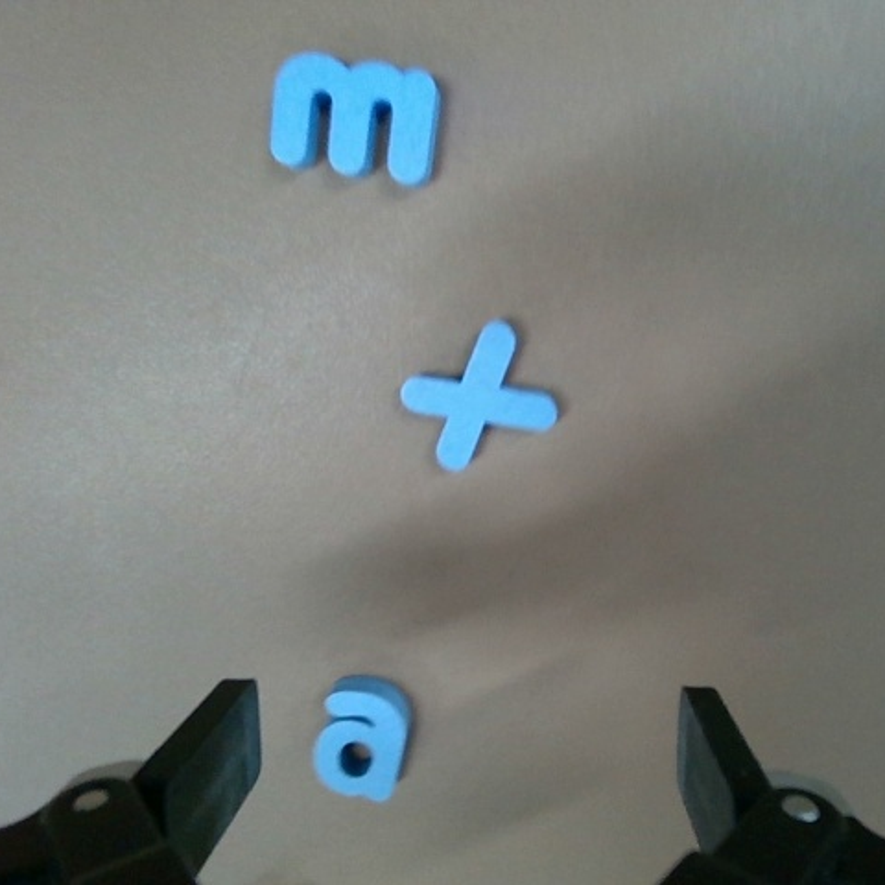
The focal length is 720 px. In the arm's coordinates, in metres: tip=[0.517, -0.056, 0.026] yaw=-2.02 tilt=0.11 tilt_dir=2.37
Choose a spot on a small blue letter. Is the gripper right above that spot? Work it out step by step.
Small blue letter: pixel (358, 751)
Going straight down, the gripper lands at: (481, 653)
Gap right in the picture ~ -0.037 m
Gap up in the picture ~ -0.031 m
Picture right, in the arm's axes = (cos(yaw), sin(yaw)) = (cos(-2.02), sin(-2.02)) = (-0.434, -0.901)
Picture up, in the arm's axes = (-sin(yaw), cos(yaw)) = (0.901, -0.434)
Move = gap right * picture right + gap up * picture up = -0.037 * (-0.434, -0.901) + (-0.031) * (0.901, -0.434) = (-0.012, 0.047) m
New position = tip + move = (0.517, -0.056) + (-0.012, 0.047) = (0.505, -0.009) m
Length of the move = sqrt((-0.012)**2 + 0.047**2) = 0.049 m
Lined up (within 0.02 m)? 0.049 >= 0.02, so no
